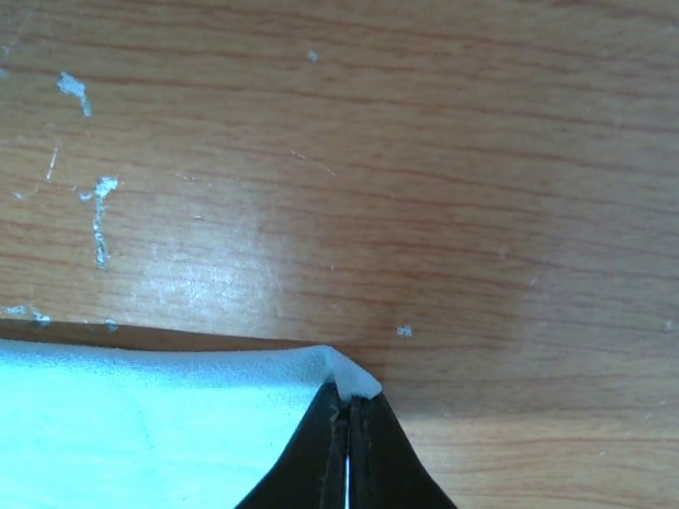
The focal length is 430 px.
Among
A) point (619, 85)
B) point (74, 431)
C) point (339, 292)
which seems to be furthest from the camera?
point (74, 431)

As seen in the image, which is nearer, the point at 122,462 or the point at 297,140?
the point at 297,140

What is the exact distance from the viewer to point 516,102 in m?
0.067

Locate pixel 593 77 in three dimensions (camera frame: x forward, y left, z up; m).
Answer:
(0.064, -0.039, 0.027)

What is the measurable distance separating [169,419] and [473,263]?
0.260ft

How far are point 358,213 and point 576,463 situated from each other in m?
0.077

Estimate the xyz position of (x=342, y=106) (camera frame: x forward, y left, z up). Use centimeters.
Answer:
(7.0, -0.1, 2.4)

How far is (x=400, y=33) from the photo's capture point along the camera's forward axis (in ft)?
0.212

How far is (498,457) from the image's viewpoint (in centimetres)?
9.8

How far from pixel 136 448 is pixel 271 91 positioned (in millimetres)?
94

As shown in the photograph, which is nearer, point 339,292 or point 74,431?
point 339,292

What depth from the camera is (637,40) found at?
0.201 ft

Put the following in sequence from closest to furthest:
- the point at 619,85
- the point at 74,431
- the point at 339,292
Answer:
the point at 619,85 < the point at 339,292 < the point at 74,431

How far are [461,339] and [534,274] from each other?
0.063 feet

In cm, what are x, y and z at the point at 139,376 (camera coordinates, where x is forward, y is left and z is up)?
(9.8, 4.5, -2.8)

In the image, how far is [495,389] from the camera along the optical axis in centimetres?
9.0

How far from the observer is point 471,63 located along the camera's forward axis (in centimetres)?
6.5

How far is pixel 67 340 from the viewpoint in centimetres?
9.8

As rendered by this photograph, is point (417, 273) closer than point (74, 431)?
Yes

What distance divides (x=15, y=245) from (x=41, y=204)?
0.041 feet

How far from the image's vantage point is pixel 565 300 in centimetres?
8.0

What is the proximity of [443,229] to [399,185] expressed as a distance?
0.037ft

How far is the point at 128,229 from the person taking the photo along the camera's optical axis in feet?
0.277
